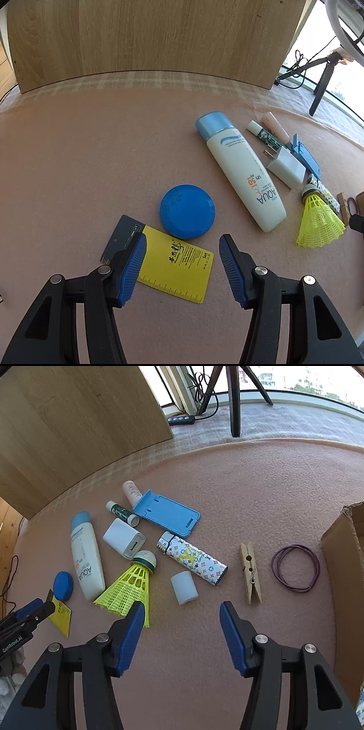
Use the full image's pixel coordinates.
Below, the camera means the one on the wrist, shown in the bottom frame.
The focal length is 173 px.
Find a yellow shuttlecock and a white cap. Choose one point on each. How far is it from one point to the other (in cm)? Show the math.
Yellow shuttlecock: at (127, 590), depth ≈ 15.0 cm
White cap: at (184, 587), depth ≈ 16.6 cm
Offset across the image ≈ 5.2 cm
Depth offset = 16.6 - 15.0 = 1.6 cm
Distance = sqrt(offset across the image^2 + depth offset^2) = sqrt(5.2^2 + 1.6^2) = 5.4 cm
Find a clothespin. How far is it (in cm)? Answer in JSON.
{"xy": [250, 575], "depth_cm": 14.9}
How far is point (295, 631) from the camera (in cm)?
12.8
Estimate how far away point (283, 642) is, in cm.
12.9
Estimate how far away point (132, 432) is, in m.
0.251
